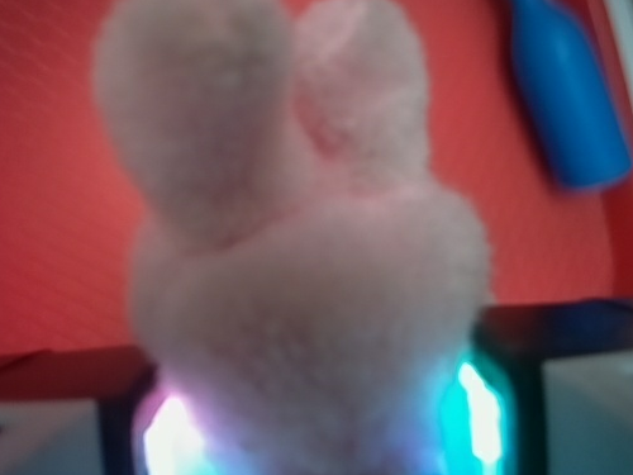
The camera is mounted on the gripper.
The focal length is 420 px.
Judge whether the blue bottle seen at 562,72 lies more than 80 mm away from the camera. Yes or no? Yes
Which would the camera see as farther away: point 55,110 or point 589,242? Point 589,242
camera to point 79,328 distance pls ~177 mm
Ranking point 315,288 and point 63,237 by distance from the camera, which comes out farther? Point 63,237
